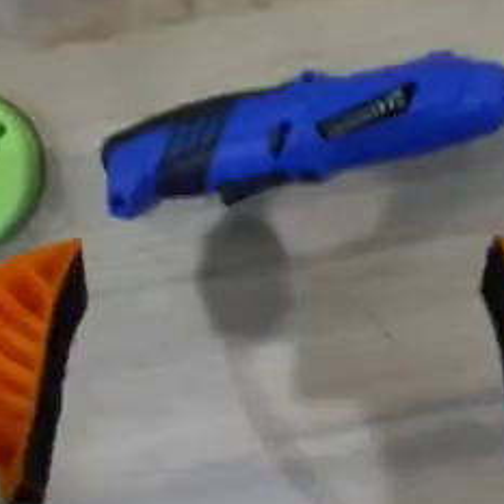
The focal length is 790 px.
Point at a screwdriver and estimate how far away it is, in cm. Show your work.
Location: (312, 130)
Edges: (301, 74), (328, 176)
Span in the image = √((328 - 301)² + (176 - 74)²) = 106 px
Actual span ≈ 4.9 cm
Distance from the camera = focal length · actual span / span in the image = 790 · 4.9 / 106 = 36.5 cm
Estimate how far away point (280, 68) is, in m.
0.415
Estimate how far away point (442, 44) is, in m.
0.411
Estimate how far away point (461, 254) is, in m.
0.407
